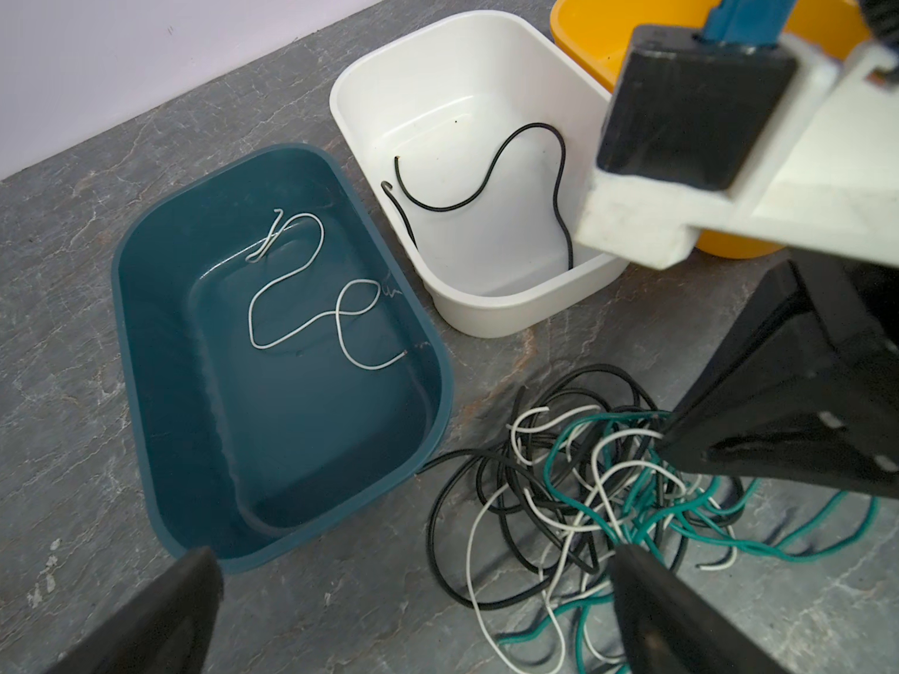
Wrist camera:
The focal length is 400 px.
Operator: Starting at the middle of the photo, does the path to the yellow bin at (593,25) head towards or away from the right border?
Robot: towards
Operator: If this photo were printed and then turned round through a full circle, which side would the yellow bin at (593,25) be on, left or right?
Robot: right
